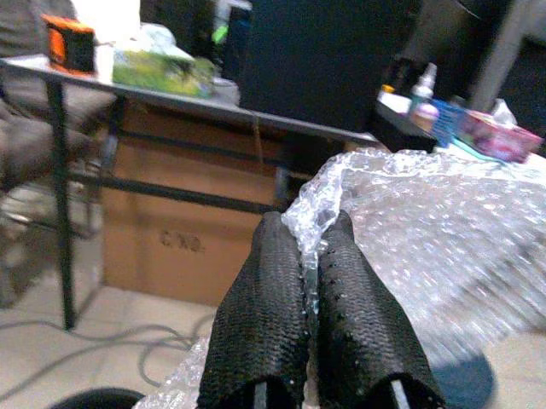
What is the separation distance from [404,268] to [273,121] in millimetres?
603

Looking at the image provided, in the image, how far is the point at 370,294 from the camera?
6.2 cm

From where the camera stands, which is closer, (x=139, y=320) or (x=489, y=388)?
(x=489, y=388)

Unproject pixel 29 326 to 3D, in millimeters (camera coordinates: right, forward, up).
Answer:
(-664, 932, -346)

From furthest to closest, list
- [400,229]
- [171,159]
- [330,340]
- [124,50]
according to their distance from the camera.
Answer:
[171,159] → [124,50] → [400,229] → [330,340]

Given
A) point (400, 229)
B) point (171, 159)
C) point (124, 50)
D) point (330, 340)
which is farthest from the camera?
point (171, 159)

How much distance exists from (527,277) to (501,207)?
3.3 centimetres

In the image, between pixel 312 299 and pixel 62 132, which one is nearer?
pixel 312 299

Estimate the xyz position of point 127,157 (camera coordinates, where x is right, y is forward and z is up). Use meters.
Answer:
(-0.383, 0.901, 0.112)

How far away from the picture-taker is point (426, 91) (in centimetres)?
83.3

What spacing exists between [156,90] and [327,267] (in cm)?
70.3

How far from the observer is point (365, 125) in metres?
0.746

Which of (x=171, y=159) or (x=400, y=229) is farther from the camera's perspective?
(x=171, y=159)

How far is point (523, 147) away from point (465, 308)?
0.874 meters

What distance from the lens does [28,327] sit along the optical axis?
929mm

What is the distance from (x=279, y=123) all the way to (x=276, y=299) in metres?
0.672

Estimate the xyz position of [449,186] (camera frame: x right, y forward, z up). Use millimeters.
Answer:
(68, 132, 5)

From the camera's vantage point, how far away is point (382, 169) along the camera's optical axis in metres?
0.122

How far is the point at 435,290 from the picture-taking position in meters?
0.138

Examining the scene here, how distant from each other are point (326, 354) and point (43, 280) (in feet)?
4.146

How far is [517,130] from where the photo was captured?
81.8cm

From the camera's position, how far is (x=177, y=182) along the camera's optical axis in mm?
927

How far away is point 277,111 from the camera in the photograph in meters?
0.710
